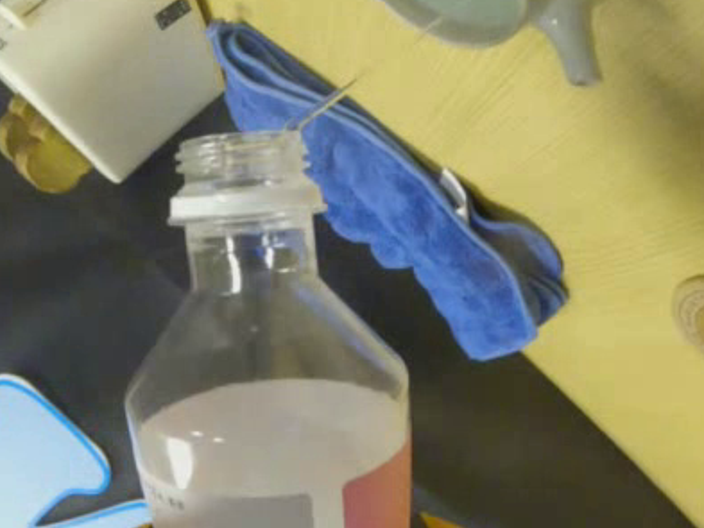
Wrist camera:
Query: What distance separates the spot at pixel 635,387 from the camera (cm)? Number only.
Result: 41.8
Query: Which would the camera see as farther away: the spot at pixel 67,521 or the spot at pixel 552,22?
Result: spot at pixel 67,521
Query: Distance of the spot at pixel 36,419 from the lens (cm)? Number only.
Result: 45.4
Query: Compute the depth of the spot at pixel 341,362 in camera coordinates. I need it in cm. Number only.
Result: 10.4
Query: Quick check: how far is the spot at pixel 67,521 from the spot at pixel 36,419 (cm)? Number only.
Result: 11.7
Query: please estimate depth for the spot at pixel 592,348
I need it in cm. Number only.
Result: 42.7
